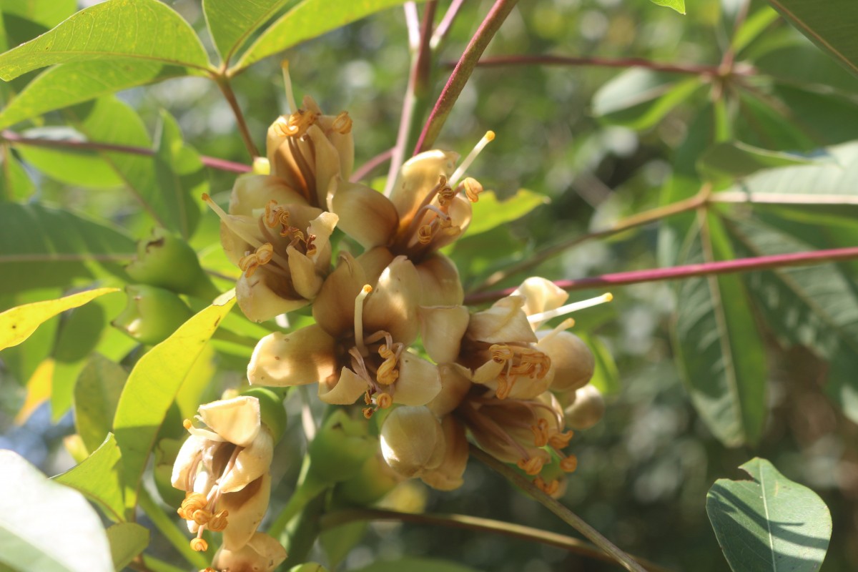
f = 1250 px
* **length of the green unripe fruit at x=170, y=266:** 0.023 m
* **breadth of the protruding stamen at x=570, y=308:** 0.002 m
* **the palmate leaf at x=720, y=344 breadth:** 0.030 m
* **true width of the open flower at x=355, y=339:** 0.039 m
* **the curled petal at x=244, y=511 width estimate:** 0.010 m
